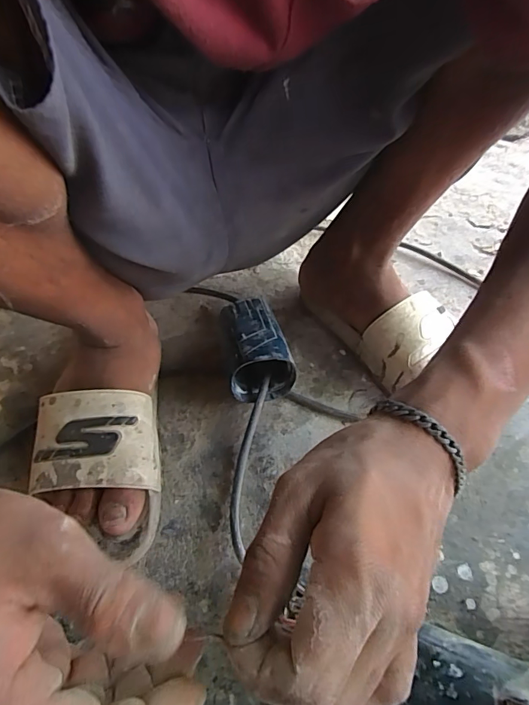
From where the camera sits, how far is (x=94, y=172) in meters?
0.20

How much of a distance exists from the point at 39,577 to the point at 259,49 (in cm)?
25.3

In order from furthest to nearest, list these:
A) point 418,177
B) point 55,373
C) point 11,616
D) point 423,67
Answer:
point 55,373, point 418,177, point 423,67, point 11,616

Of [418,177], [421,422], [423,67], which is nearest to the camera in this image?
[421,422]

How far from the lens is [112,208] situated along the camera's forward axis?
23.1 centimetres

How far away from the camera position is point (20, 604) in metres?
0.14

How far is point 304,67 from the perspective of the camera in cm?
29.1

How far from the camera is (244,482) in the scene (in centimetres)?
36.1

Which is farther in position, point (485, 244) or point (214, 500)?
point (485, 244)

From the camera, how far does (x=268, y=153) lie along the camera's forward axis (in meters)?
0.32

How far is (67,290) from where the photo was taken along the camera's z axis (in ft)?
0.90

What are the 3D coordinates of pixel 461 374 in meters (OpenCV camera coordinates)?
(0.093, 0.011, 0.201)

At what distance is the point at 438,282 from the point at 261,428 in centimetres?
30.7

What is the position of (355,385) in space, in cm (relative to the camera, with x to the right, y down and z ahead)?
(9.3, 3.4, 43.2)

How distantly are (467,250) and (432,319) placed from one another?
229 millimetres

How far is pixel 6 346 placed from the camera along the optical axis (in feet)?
1.56

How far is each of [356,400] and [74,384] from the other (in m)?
0.27

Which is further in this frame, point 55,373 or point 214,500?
point 55,373

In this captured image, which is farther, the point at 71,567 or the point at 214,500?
the point at 214,500

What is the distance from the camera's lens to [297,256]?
579mm

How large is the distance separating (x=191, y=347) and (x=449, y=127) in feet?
1.02

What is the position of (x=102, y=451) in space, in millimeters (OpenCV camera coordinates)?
(-128, 78, 327)
